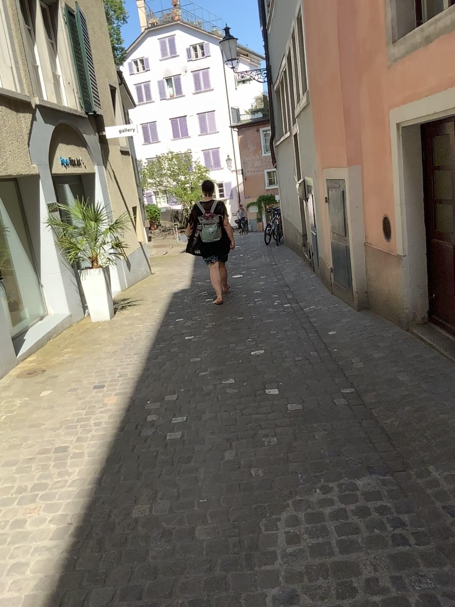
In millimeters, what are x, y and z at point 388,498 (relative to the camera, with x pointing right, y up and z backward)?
(704, -861, -2221)

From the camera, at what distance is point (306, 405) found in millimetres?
3270

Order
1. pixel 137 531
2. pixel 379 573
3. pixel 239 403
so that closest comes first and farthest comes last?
pixel 379 573 → pixel 137 531 → pixel 239 403

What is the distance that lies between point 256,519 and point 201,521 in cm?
24

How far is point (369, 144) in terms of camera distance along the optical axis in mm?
4391

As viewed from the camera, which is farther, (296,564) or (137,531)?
(137,531)

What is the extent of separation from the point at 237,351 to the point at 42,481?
2.19 m

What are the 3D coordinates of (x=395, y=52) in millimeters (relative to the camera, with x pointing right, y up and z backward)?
(1219, 1817, -3686)

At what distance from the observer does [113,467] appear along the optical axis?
2.75 metres

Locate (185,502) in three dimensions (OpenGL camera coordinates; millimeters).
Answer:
(-203, -937, -2361)

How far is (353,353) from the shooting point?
4109 millimetres

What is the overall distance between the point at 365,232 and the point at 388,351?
53.5 inches

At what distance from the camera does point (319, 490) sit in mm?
2330

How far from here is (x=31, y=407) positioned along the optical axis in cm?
378

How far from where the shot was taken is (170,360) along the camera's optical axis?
4.48 meters

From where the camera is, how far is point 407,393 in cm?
318

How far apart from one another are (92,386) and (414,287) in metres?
2.75

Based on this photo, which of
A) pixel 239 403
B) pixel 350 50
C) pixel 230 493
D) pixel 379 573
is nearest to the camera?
pixel 379 573

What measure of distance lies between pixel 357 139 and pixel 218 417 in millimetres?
2911

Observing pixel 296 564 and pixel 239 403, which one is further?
pixel 239 403

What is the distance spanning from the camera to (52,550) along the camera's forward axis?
7.00ft

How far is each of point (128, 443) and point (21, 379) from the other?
1.98 metres
